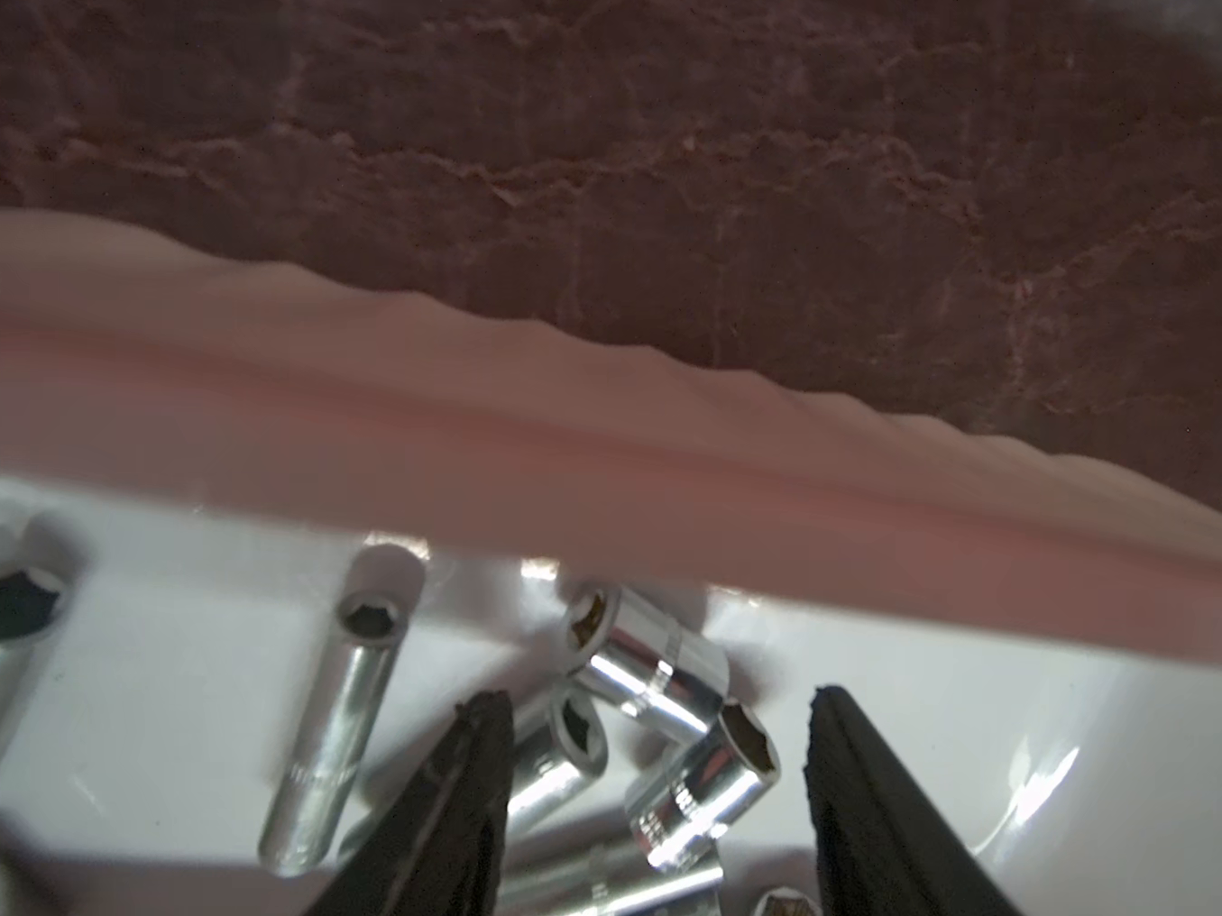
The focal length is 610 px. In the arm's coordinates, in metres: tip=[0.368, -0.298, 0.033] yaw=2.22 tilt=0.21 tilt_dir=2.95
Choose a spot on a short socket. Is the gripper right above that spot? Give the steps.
Short socket: at (704, 783)
Going straight down, the gripper lands at: (656, 703)
Gap right in the image ≈ 0.010 m
Gap up in the image ≈ -0.023 m
Image right, in the arm's axes = (cos(yaw), sin(yaw)) = (cos(2.22), sin(2.22)) = (-0.605, 0.797)
Image up, in the arm's axes = (-sin(yaw), cos(yaw)) = (-0.797, -0.605)
Move = gap right × image right + gap up × image up = 0.010 × (-0.605, 0.797) + (-0.023) × (-0.797, -0.605) = (0.012, 0.022) m
New position = tip + move = (0.368, -0.298) + (0.012, 0.022) = (0.380, -0.276) m
Length of the move = √(0.012² + 0.022²) = 0.025 m
Lined up (within 0.02 m)? 0.025 ≥ 0.02, so no
